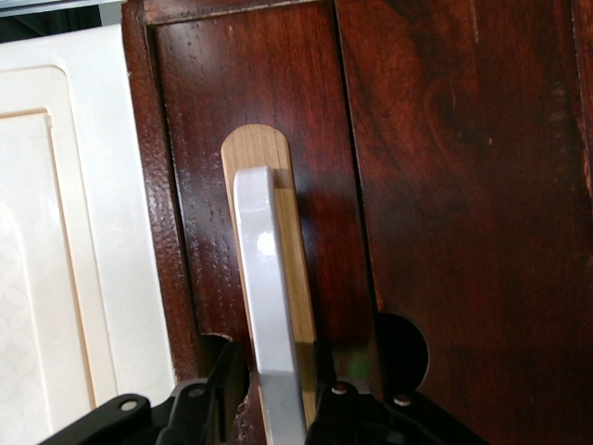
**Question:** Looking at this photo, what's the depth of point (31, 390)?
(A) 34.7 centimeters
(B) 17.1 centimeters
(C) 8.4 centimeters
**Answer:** B

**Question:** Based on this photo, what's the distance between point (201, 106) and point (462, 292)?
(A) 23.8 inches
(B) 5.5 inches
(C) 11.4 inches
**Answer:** B

